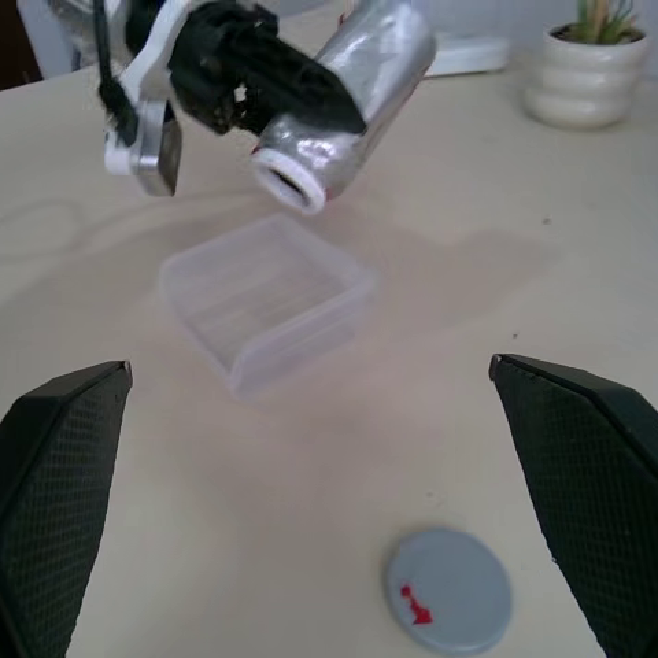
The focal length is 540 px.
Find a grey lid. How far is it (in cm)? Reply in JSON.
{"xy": [448, 590], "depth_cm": 22.0}
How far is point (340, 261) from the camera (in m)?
0.388
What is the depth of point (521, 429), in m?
0.093
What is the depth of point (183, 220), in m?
0.453
